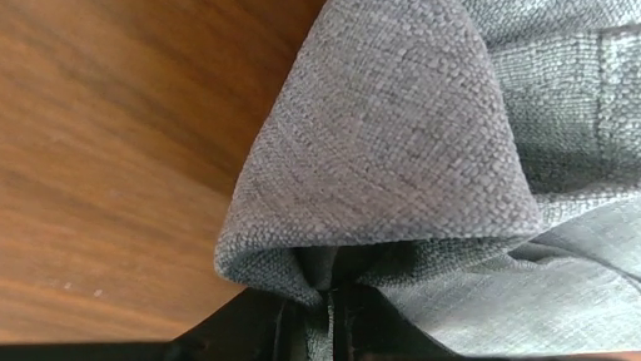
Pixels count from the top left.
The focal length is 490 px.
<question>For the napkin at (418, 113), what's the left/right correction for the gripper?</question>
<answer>Right 0.7 inches</answer>
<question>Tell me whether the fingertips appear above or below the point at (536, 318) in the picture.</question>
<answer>Above</answer>
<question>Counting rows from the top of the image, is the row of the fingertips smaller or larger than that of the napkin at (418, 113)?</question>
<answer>Larger</answer>
